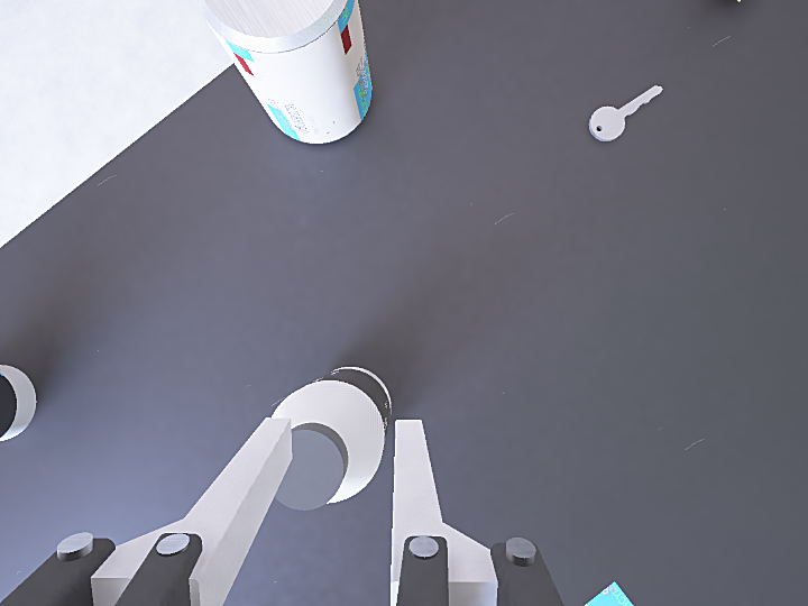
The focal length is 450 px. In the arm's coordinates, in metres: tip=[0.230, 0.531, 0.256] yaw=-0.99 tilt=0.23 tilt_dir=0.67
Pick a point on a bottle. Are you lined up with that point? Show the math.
Bottle: at (333, 437)
Where the gripper would land: (383, 373)
Error right in the image ≈ -0.012 m
Error up in the image ≈ -0.013 m
Image right, in the arm's axes = (cos(yaw), sin(yaw)) = (cos(-0.99), sin(-0.99)) = (0.549, -0.836)
Image up, in the arm's axes = (-sin(yaw), cos(yaw)) = (0.836, 0.549)
Move = error right · image right + error up · image up = -0.012 · (0.549, -0.836) + (-0.013) · (0.836, 0.549) = (-0.017, 0.003) m
Target = tip + move = (0.230, 0.531) + (-0.017, 0.003) = (0.213, 0.534) m
Length of the move = √((-0.017)² + 0.003²) = 0.017 m
Lined up (within 0.02 m)? 0.017 < 0.02, so yes
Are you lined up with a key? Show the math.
Key: at (615, 117)
Where the gripper would land: (383, 373)
Error right in the image ≈ 0.155 m
Error up in the image ≈ 0.174 m
Image right, in the arm's axes = (cos(yaw), sin(yaw)) = (cos(-0.99), sin(-0.99)) = (0.549, -0.836)
Image up, in the arm's axes = (-sin(yaw), cos(yaw)) = (0.836, 0.549)
Move = error right · image right + error up · image up = 0.155 · (0.549, -0.836) + 0.174 · (0.836, 0.549) = (0.231, -0.034) m
Target = tip + move = (0.230, 0.531) + (0.231, -0.034) = (0.461, 0.497) m
Length of the move = √(0.231² + (-0.034)²) = 0.233 m
Lined up (within 0.02 m)? 0.233 ≥ 0.02, so no
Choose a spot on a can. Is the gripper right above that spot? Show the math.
Can: at (299, 61)
Where the gripper would land: (383, 373)
Error right in the image ≈ -0.037 m
Error up in the image ≈ 0.157 m
Image right, in the arm's axes = (cos(yaw), sin(yaw)) = (cos(-0.99), sin(-0.99)) = (0.549, -0.836)
Image up, in the arm's axes = (-sin(yaw), cos(yaw)) = (0.836, 0.549)
Move = error right · image right + error up · image up = -0.037 · (0.549, -0.836) + 0.157 · (0.836, 0.549) = (0.111, 0.117) m
Target = tip + move = (0.230, 0.531) + (0.111, 0.117) = (0.341, 0.648) m
Length of the move = √(0.111² + 0.117²) = 0.161 m
Lined up (within 0.02 m)? 0.161 ≥ 0.02, so no
